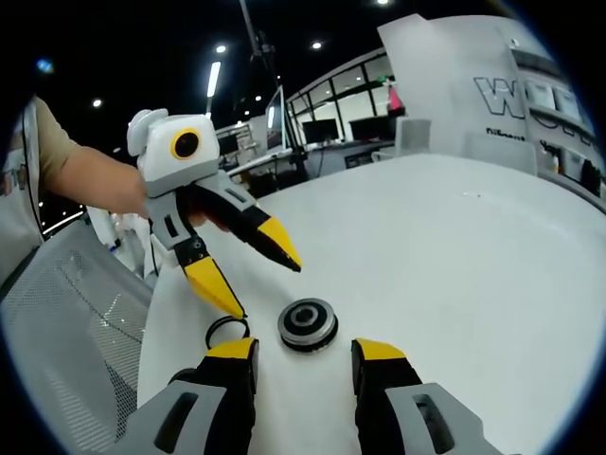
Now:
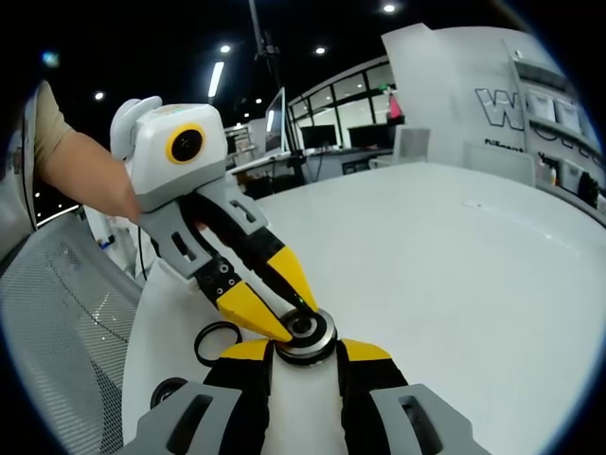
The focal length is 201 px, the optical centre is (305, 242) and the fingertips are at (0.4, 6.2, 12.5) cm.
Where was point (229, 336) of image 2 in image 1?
[238, 329]
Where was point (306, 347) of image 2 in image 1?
[308, 335]
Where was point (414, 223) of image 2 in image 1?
[415, 216]
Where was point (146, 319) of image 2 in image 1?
[158, 317]
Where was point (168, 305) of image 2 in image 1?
[180, 302]
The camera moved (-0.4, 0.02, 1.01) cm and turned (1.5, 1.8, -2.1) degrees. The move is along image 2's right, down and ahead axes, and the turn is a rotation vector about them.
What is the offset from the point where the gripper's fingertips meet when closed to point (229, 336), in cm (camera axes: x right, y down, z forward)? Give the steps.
Same point in image 1: (238, 329)
Lens distortion: too large to triangulate
Depth by eye ~ 14.0 cm
Right of the camera ~ -6.0 cm
Down from the camera ~ 7.5 cm
From the fingertips = (right, down, depth) - fingertips = (-6.0, 7.5, 14.0) - (0.4, 6.2, 12.5) = (-6.4, 1.3, 1.5) cm
Between the fingers? no
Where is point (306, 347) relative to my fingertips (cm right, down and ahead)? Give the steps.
Same point in image 1: (308, 335)
Lens distortion: small
With the camera's turn undone = (308, 335) rotated by (-1.5, -1.8, 2.1) degrees = (298, 341)
Shift in x = 298 - 306 = -8 px, too small to triangulate
Depth by eye ~ 10.7 cm
Right of the camera ~ 0.1 cm
Down from the camera ~ 6.2 cm
From the fingertips = (right, down, depth) - fingertips = (0.1, 6.2, 10.7) - (0.4, 6.2, 12.5) = (-0.3, 0.0, -1.8) cm
Between the fingers? yes
